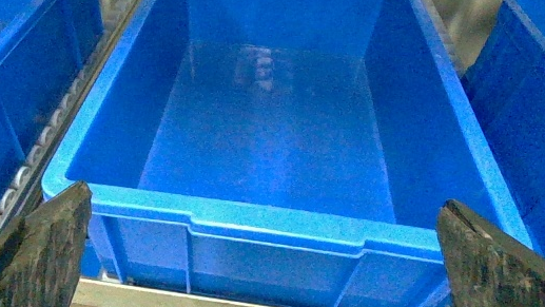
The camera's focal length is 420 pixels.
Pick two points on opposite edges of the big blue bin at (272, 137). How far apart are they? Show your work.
Physical size ~ 35.3 cm
Edge pixels: (84, 101), (491, 155)
Size in the image = sqrt((491 - 84)**2 + (155 - 101)**2) = 411 px
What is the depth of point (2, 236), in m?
0.077
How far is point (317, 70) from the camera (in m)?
0.729
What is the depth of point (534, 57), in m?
0.484
